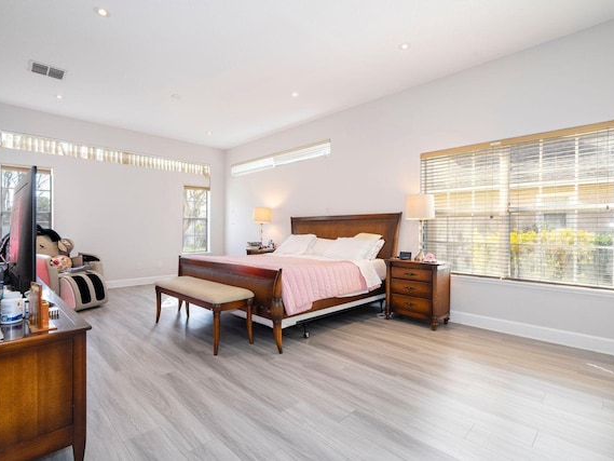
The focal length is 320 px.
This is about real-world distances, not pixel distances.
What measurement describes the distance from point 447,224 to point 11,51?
5.16m

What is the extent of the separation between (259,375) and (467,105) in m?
3.63

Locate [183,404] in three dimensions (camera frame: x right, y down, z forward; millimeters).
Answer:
(-777, 1095, 2006)

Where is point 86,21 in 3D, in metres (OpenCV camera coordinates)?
(-1.93, -1.84, 2.77)

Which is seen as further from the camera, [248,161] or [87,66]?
[248,161]

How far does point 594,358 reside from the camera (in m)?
2.80

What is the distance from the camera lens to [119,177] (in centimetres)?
579

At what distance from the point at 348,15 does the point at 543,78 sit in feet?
6.89

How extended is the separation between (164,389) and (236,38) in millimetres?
3082

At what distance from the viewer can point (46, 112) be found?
5017 mm

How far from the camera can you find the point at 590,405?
208 centimetres

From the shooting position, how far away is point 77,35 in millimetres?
2958

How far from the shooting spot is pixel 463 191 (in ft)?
12.6

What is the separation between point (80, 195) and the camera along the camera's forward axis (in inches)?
211

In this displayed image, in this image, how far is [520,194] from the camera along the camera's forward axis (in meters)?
3.46

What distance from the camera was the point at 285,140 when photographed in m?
6.01

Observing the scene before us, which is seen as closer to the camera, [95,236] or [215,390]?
[215,390]

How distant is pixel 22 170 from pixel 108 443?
16.7ft

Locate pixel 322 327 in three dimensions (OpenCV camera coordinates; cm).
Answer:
(17, 110, 364)

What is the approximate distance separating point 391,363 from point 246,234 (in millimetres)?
4745

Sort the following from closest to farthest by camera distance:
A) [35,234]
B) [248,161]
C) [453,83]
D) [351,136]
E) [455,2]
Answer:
1. [35,234]
2. [455,2]
3. [453,83]
4. [351,136]
5. [248,161]

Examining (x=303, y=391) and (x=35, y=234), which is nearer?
(x=35, y=234)

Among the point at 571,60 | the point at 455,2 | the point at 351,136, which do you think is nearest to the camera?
the point at 455,2
